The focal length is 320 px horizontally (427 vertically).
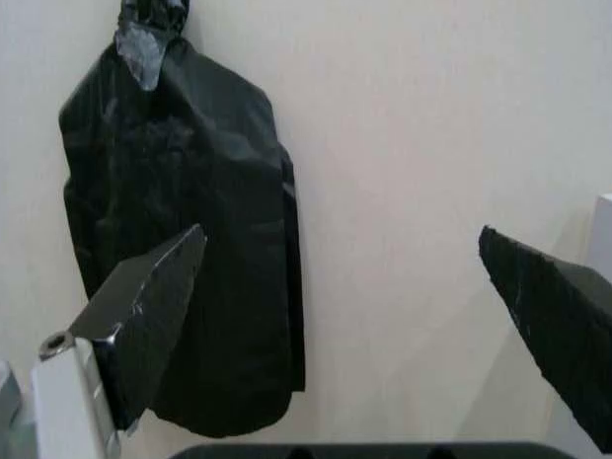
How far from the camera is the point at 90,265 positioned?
17.21 inches

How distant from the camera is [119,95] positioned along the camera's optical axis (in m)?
0.360

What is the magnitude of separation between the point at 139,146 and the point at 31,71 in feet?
0.586

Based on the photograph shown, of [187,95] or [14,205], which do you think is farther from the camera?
[14,205]

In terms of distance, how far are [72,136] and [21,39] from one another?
0.350 feet

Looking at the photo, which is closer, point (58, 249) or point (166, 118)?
point (166, 118)

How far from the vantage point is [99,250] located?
428mm

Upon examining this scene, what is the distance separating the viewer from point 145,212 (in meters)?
0.381

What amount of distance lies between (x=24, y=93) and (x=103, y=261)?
0.186 metres

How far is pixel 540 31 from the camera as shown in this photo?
0.273 m

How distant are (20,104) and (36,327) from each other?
26.2 centimetres

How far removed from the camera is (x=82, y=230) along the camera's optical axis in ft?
1.396

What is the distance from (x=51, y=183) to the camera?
43.8cm

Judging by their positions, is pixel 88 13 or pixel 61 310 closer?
pixel 88 13

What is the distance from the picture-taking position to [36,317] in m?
0.498

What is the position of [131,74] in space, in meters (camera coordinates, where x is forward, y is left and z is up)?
(0.344, 0.188, 0.125)

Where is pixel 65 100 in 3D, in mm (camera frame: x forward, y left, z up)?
(407, 308, 124)

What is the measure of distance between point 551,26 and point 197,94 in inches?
13.03

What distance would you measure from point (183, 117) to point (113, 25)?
14.4 cm

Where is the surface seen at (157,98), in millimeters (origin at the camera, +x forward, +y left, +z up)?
(342, 159, 105)

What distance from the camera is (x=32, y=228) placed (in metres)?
0.458
